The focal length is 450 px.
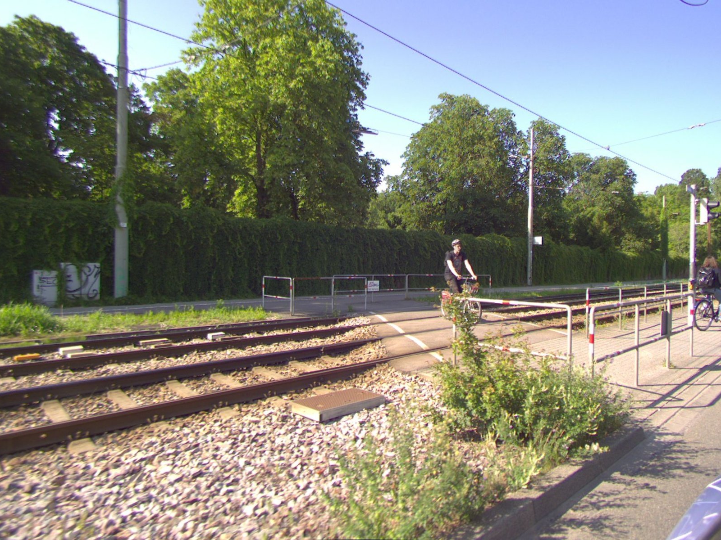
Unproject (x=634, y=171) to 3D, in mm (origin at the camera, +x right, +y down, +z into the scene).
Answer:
(31093, -10816, 50426)

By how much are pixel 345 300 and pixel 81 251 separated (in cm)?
849

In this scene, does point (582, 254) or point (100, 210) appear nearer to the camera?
point (100, 210)

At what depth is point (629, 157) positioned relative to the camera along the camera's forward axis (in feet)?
170

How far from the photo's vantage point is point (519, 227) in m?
40.8

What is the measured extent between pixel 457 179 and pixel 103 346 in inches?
1269

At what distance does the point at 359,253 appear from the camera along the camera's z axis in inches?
803

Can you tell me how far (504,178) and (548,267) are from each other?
7.16 m

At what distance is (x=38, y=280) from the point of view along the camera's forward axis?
40.3 ft

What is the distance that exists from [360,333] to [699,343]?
258 inches

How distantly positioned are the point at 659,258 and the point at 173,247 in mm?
57416

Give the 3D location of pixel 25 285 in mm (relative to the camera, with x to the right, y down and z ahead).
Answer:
(-9182, 407, 12315)

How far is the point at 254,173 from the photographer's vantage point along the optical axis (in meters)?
22.2

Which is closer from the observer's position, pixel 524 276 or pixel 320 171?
pixel 320 171

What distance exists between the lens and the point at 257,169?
22.6 metres

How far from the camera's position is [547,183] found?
103 feet

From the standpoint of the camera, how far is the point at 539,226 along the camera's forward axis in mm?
34967

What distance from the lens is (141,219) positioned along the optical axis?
1421 cm

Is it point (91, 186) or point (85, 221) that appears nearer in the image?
point (85, 221)

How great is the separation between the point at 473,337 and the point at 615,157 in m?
50.8

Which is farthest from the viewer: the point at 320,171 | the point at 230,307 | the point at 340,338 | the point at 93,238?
the point at 320,171

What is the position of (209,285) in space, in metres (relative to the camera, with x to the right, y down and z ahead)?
(-5.33, 0.53, 15.84)

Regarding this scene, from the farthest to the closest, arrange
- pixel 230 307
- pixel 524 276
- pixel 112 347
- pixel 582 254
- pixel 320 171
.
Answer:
pixel 582 254, pixel 524 276, pixel 320 171, pixel 230 307, pixel 112 347
